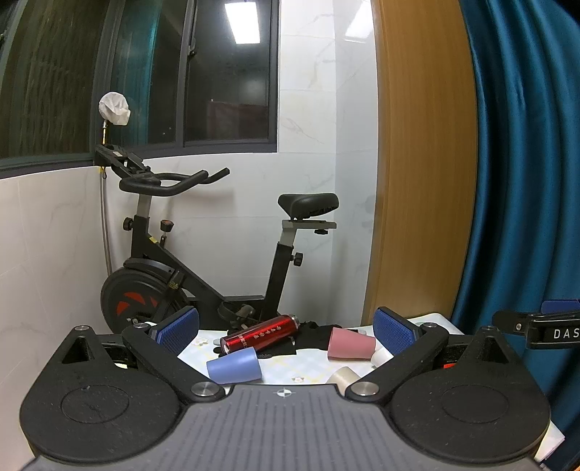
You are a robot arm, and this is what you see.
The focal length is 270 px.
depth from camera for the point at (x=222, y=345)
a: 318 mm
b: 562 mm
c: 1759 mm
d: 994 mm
b: 562 mm
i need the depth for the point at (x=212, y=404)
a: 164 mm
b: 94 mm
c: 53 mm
c: 53 mm
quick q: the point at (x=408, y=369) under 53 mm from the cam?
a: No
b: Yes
a: No
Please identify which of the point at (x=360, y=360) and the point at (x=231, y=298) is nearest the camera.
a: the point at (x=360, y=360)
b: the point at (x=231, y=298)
a: the point at (x=360, y=360)
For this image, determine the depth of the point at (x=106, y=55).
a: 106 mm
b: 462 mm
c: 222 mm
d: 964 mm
d: 964 mm
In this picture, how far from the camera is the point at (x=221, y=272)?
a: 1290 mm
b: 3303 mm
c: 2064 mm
a: 1290 mm
